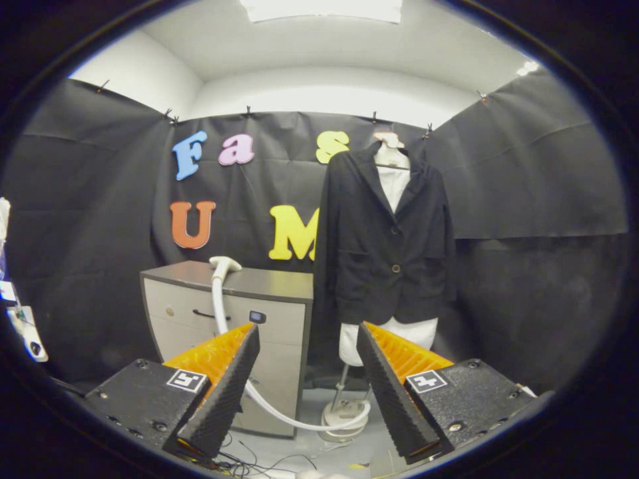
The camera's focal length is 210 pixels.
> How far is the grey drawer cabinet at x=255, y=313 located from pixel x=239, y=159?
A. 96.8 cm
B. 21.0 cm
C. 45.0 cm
A.
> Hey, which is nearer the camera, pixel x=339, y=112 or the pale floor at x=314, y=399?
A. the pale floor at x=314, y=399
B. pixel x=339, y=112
A.
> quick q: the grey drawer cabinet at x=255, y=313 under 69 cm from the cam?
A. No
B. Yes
B.
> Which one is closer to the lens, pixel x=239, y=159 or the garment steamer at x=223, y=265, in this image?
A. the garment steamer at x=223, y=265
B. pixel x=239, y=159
A.
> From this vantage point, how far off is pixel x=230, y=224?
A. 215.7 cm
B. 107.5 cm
B.
